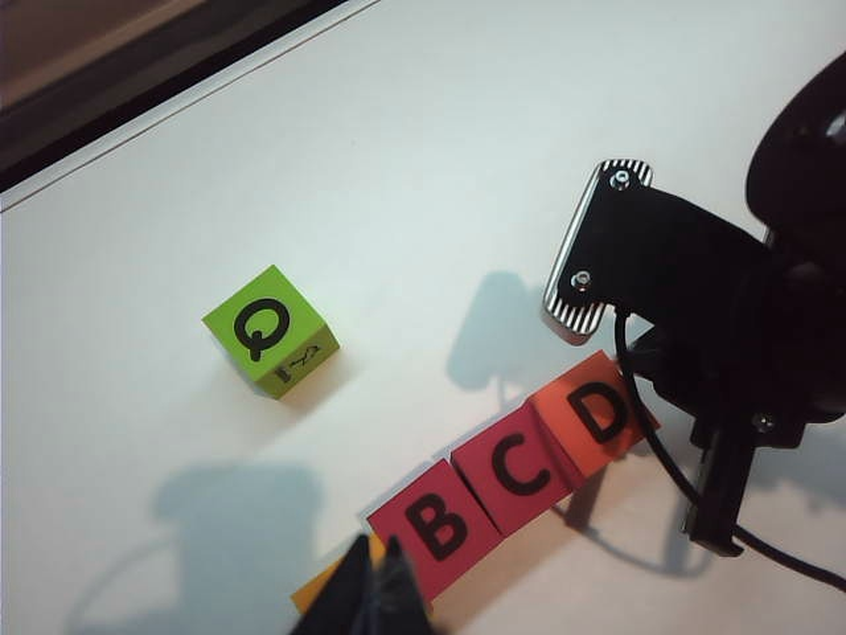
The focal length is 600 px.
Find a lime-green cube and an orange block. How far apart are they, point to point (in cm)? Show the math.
Lime-green cube: at (278, 338), depth ≈ 33.9 cm
Orange block: at (583, 406), depth ≈ 31.6 cm
Difference across the image ≈ 17.1 cm
Depth difference = 33.9 - 31.6 = 2.3 cm
Distance = sqrt(difference across the image^2 + depth difference^2) = sqrt(17.1^2 + 2.3^2) = 17.3 cm
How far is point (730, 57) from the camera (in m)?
0.45
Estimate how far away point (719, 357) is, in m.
0.23
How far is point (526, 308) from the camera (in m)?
0.39
